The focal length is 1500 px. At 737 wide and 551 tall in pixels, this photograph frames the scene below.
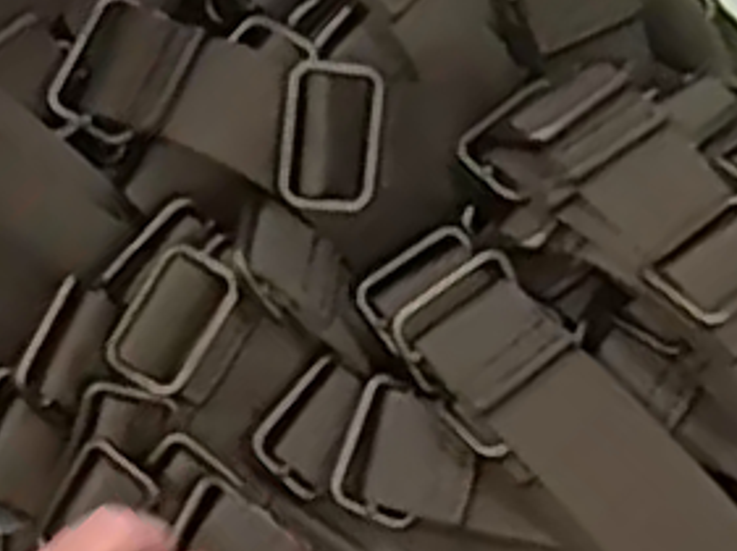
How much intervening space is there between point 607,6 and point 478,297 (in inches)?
4.22

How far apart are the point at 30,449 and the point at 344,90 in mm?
147

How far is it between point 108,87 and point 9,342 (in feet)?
0.28

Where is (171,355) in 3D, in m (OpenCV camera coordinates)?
(-0.059, 0.024, 0.448)

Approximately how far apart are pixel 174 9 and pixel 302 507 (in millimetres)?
163

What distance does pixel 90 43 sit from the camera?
462 millimetres

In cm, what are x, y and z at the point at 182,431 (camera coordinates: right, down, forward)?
(-5.6, 4.7, 45.0)

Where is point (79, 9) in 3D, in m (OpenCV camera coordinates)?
(-0.089, -0.082, 0.461)

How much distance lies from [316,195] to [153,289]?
0.186ft

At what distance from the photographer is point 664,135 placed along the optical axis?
0.46m

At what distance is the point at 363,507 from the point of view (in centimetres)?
45.6

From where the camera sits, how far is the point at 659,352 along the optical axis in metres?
0.46

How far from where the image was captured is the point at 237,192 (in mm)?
463

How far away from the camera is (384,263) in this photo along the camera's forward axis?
479 mm

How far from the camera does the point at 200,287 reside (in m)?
0.45

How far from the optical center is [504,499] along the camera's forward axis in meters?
0.45

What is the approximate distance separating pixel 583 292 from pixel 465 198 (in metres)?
0.05

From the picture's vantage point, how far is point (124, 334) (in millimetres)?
448
